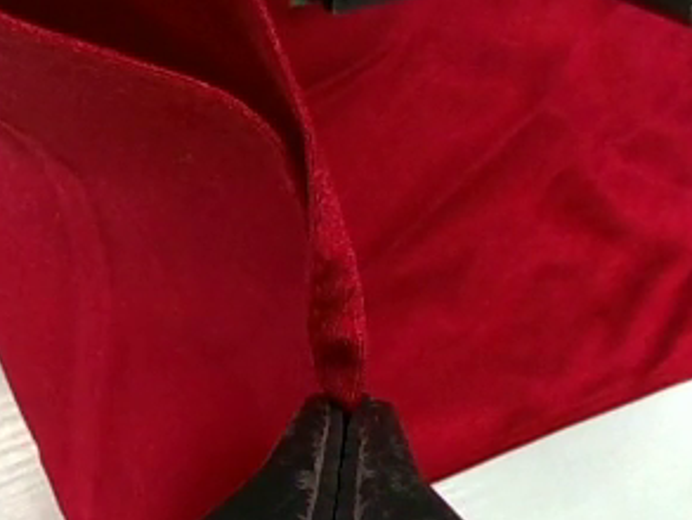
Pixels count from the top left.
10in: is the spot at pixel 355,443 farther than that from the camera?
No
Tell me if the spot at pixel 46,183 is beyond 4.3in from the camera.
Yes
Order the spot at pixel 511,112 and the spot at pixel 41,315 by distance to the camera: which is closest?
spot at pixel 41,315
Let me know the depth of the spot at pixel 20,360. (Unit: inches) Round it.
11
What's nearer the camera in this picture, the spot at pixel 100,303 or the spot at pixel 298,507?
spot at pixel 298,507
